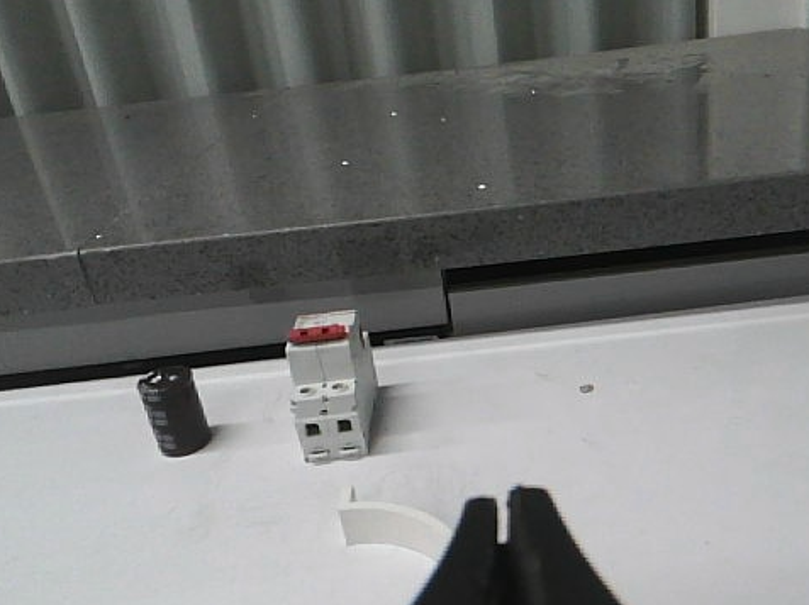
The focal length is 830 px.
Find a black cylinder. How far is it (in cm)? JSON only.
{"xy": [173, 414], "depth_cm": 48.1}
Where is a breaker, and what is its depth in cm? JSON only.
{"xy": [331, 387], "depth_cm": 46.1}
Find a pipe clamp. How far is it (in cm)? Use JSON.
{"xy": [392, 527], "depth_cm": 39.7}
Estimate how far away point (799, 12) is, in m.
1.097
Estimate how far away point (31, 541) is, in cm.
43.7
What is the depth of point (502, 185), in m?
0.585
